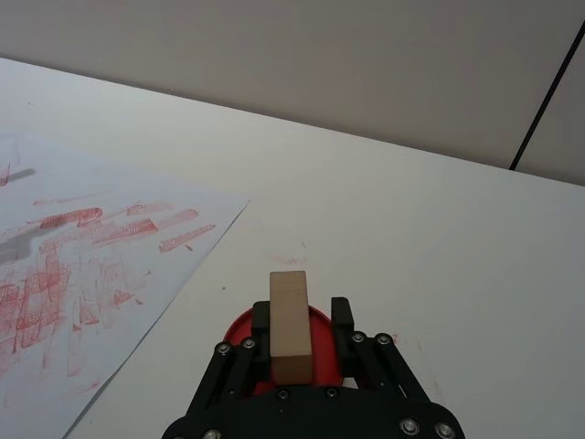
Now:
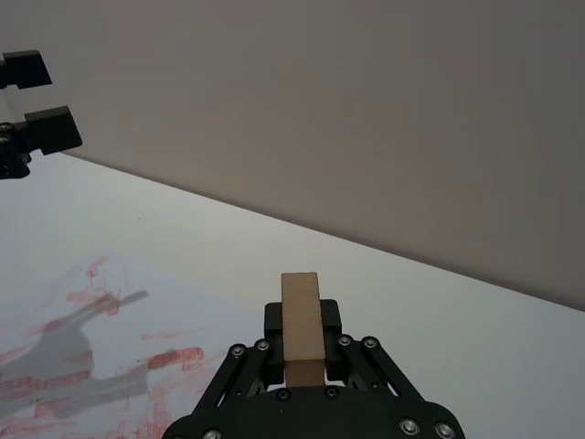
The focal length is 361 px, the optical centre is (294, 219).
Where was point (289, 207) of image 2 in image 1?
[203, 82]
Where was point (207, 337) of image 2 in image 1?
[107, 198]
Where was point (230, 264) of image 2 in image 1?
[137, 137]
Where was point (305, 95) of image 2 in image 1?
out of view
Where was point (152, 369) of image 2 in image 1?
[44, 228]
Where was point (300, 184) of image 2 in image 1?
[211, 53]
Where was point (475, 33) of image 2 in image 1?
out of view
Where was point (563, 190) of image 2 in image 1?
[468, 33]
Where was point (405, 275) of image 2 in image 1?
[319, 138]
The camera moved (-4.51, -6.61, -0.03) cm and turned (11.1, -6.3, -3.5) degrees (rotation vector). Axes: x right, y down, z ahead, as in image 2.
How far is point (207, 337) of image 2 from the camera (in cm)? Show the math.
Same point in image 1: (107, 198)
Lens distortion: small
Without the rotation = (107, 198) rotated by (-11.1, 6.3, 3.5) degrees = (154, 258)
Disparity in y = 258 - 337 = -79 px
Pixels from centre = 258 - 219 = 39 px
Depth = (focal length · move down - pixels from centre · move ahead) / disparity = (361 · (-6.61) - 39 · (-0.03)) / (-79) = (-2386.21 - (-1.17)) / (-79) = -2385.04 / (-79) = 30.2 cm
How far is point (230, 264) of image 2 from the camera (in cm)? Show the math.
Same point in image 1: (137, 137)
Lens distortion: small
Without the rotation = (137, 137) rotated by (-11.1, 6.3, 3.5) degrees = (188, 202)
Disparity in y = 202 - 264 = -62 px
Pixels from centre = 202 - 219 = -17 px
Depth = (focal length · move down - pixels from centre · move ahead) / disparity = (361 · (-6.61) - (-17) · (-0.03)) / (-62) = (-2386.21 - 0.51) / (-62) = -2386.72 / (-62) = 38.5 cm
